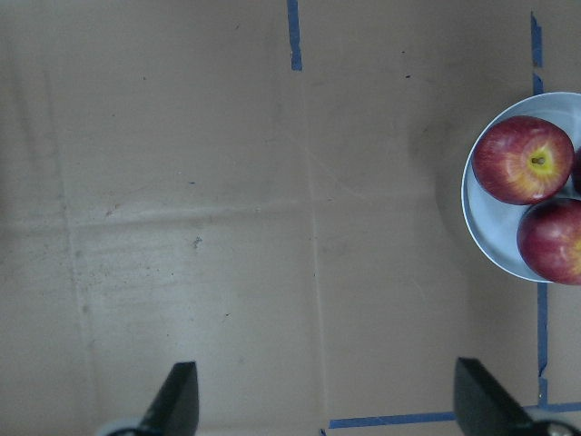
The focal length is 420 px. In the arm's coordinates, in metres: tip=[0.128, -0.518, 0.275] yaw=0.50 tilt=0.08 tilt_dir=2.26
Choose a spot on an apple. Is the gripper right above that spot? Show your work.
Apple: at (523, 156)
Spot straight below the gripper: (309, 264)
Error right in the image ≈ 0.179 m
Error up in the image ≈ 0.098 m
Image right, in the arm's axes = (cos(yaw), sin(yaw)) = (cos(0.50), sin(0.50)) = (0.878, 0.479)
Image up, in the arm's axes = (-sin(yaw), cos(yaw)) = (-0.479, 0.878)
Move = error right * image right + error up * image up = 0.179 * (0.878, 0.479) + 0.098 * (-0.479, 0.878) = (0.110, 0.172) m
Goal = tip + move = (0.128, -0.518) + (0.110, 0.172) = (0.238, -0.346) m
Distance to move = sqrt(0.110^2 + 0.172^2) = 0.204 m
Lined up (within 0.02 m)? 0.204 >= 0.02, so no
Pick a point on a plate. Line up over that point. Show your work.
Plate: at (493, 220)
Spot straight below the gripper: (309, 264)
Error right in the image ≈ 0.183 m
Error up in the image ≈ 0.043 m
Image right, in the arm's axes = (cos(yaw), sin(yaw)) = (cos(0.50), sin(0.50)) = (0.878, 0.479)
Image up, in the arm's axes = (-sin(yaw), cos(yaw)) = (-0.479, 0.878)
Move = error right * image right + error up * image up = 0.183 * (0.878, 0.479) + 0.043 * (-0.479, 0.878) = (0.140, 0.125) m
Goal = tip + move = (0.128, -0.518) + (0.140, 0.125) = (0.268, -0.393) m
Distance to move = sqrt(0.140^2 + 0.125^2) = 0.188 m
Lined up before the move (within 0.02 m)? 0.188 >= 0.02, so no
